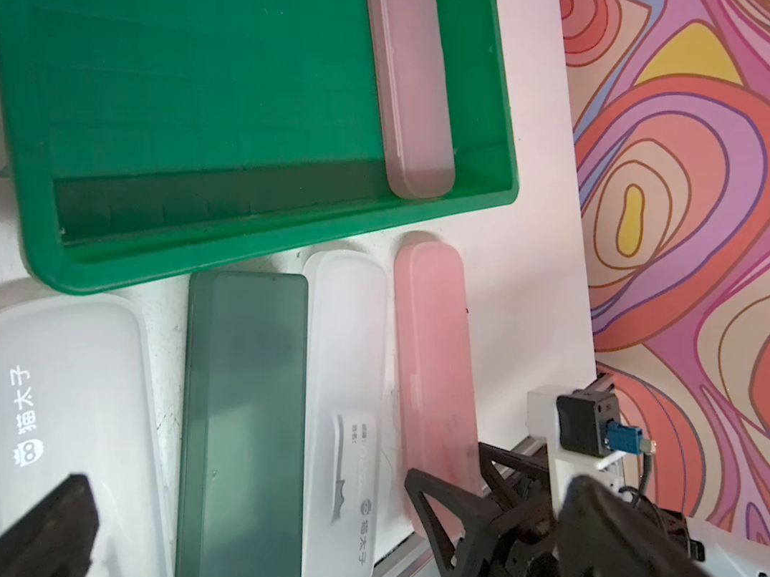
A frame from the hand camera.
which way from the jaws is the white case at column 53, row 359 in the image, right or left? Left.
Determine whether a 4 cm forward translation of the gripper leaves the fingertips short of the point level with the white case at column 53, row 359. Yep.
